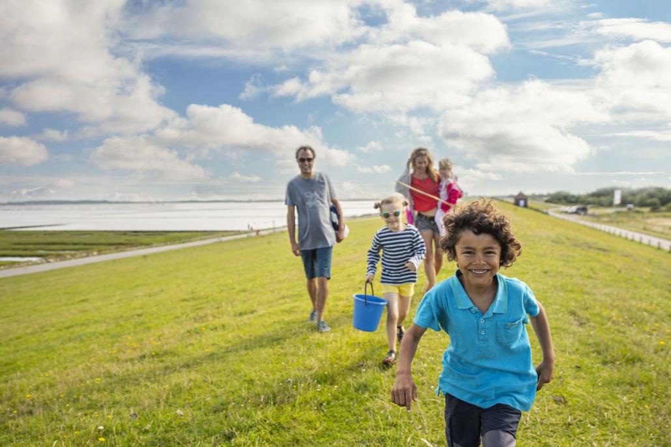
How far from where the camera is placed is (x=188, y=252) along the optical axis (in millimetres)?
38969

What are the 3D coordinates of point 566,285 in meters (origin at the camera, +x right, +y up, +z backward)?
(5.35, -1.43, -9.45)

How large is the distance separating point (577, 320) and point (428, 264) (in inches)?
106

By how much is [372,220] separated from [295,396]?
55399mm

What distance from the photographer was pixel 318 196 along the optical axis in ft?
19.7

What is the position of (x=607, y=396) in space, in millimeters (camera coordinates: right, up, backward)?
(2794, -1777, -4191)

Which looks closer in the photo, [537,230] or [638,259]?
[638,259]

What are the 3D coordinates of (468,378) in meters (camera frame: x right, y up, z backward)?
(0.74, -0.87, -2.29)

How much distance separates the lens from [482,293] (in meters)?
2.35

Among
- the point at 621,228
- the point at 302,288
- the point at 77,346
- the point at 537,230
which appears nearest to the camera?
the point at 77,346

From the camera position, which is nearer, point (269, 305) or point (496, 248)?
point (496, 248)

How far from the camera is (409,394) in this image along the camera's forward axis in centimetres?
219

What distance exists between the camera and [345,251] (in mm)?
20094

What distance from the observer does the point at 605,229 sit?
57594mm

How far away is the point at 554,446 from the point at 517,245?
2.03 metres

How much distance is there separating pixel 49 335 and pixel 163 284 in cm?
755

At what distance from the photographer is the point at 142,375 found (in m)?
5.50

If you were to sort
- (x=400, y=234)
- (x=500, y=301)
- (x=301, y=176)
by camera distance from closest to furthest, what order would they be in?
(x=500, y=301), (x=400, y=234), (x=301, y=176)

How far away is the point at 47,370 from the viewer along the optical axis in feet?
23.2

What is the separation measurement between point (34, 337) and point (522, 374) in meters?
12.6

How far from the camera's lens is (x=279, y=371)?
15.8 feet

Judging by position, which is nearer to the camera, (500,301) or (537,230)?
(500,301)

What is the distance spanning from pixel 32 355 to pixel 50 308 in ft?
30.1
